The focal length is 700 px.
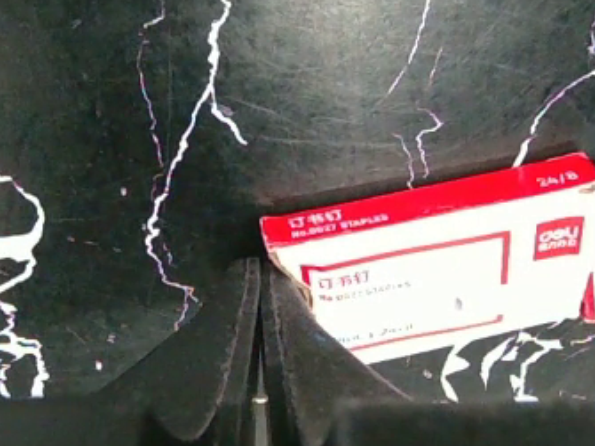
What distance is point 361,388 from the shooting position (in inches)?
3.29

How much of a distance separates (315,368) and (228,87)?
0.181 feet

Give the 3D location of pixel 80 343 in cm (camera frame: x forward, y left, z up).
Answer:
(15.4, 4.8, -2.7)

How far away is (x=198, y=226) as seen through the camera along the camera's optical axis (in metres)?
0.140

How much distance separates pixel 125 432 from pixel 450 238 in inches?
4.44

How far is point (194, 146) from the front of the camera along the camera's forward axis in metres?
0.128

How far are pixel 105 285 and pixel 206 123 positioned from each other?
4.4 centimetres

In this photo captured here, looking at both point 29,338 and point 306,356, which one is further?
point 29,338

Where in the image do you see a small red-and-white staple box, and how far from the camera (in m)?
(450,269), 0.143 m

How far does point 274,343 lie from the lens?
9.8 centimetres

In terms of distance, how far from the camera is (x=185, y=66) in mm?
118

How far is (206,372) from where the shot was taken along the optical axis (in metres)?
0.087

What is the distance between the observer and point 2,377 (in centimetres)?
15.6

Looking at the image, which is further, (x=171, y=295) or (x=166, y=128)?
(x=171, y=295)

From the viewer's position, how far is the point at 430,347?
15.7 centimetres

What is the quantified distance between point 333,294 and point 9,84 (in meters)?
0.073

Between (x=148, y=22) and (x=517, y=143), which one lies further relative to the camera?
(x=517, y=143)

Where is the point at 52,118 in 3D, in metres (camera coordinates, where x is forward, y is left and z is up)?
(0.119, 0.043, 0.018)
